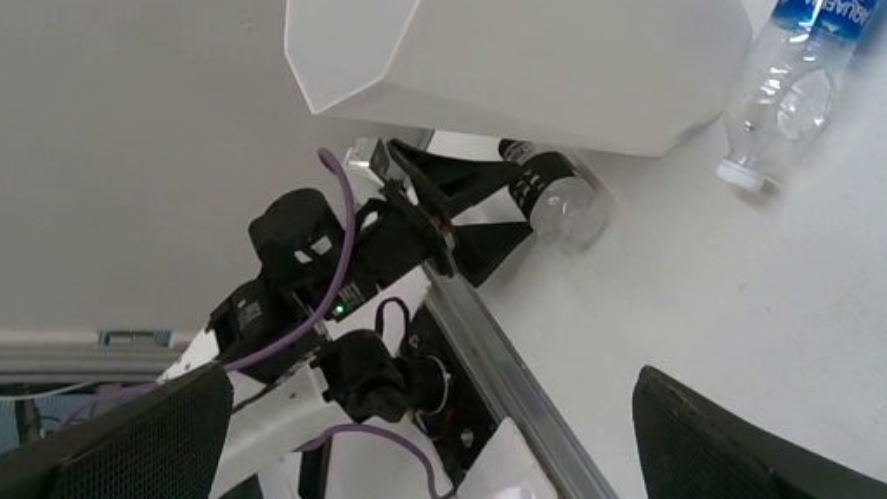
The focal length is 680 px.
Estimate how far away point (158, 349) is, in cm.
98.8
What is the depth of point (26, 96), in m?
0.685
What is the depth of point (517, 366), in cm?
69.0
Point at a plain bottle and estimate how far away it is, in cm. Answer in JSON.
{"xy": [560, 207], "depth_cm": 61.7}
